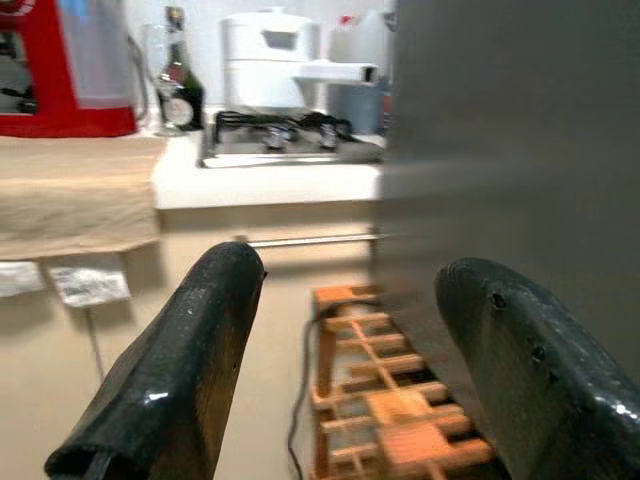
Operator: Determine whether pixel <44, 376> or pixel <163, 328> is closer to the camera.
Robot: Pixel <163, 328>
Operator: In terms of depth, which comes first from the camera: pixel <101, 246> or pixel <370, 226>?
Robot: Pixel <101, 246>
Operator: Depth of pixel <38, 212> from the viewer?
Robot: 426 millimeters
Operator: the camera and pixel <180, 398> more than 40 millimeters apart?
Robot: Yes
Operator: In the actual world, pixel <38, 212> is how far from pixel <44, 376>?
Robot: 241 millimeters
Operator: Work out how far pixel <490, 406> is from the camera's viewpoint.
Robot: 80 millimeters
